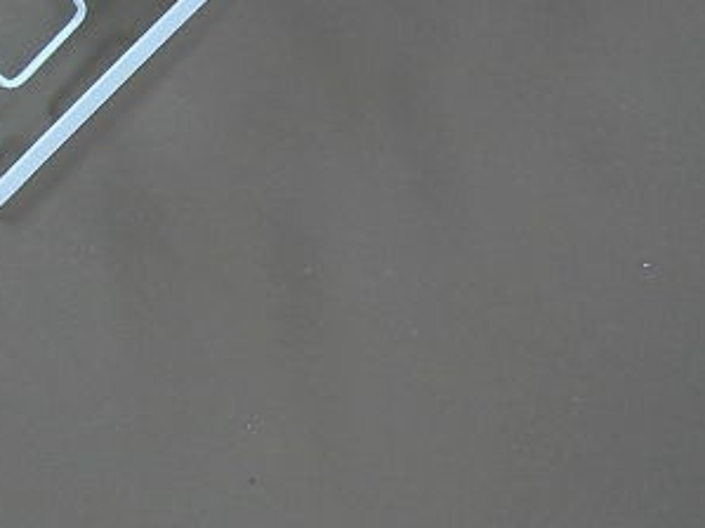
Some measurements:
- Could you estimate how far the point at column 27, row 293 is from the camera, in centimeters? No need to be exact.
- approximately 43 centimeters
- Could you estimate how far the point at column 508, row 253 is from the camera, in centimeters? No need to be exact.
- approximately 41 centimeters
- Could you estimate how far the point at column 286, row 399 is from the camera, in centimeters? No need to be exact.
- approximately 41 centimeters
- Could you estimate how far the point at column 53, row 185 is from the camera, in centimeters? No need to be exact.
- approximately 43 centimeters
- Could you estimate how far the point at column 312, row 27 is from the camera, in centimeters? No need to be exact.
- approximately 43 centimeters
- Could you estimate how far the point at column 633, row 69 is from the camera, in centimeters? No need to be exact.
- approximately 41 centimeters
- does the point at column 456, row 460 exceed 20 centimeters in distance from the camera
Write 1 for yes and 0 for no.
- 1
